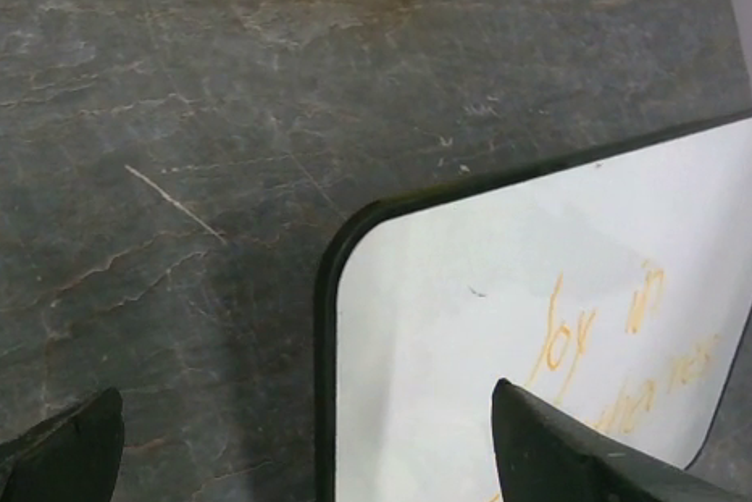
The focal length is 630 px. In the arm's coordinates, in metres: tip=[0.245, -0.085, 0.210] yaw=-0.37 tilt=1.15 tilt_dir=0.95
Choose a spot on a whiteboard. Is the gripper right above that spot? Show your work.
Whiteboard: pixel (597, 283)
Where the gripper would land: (119, 436)
Error right in the image ~ 0.174 m
Error up in the image ~ 0.064 m
Image right, in the arm's axes = (cos(yaw), sin(yaw)) = (cos(-0.37), sin(-0.37)) = (0.932, -0.362)
Image up, in the arm's axes = (-sin(yaw), cos(yaw)) = (0.362, 0.932)
Move = error right * image right + error up * image up = 0.174 * (0.932, -0.362) + 0.064 * (0.362, 0.932) = (0.185, -0.003) m
Goal = tip + move = (0.245, -0.085) + (0.185, -0.003) = (0.430, -0.088) m
Length of the move = sqrt(0.185**2 + (-0.003)**2) = 0.185 m
Lined up (within 0.02 m)? 0.185 >= 0.02, so no
